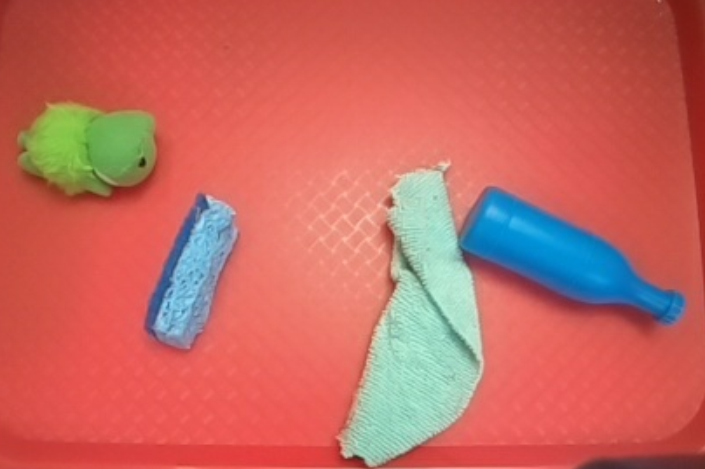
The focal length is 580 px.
The longest measurement of the green animal is around 0.06 m.
Edge to edge, the green animal spans 0.04 m.
The distance from the camera to the green animal comes out to 0.26 m.
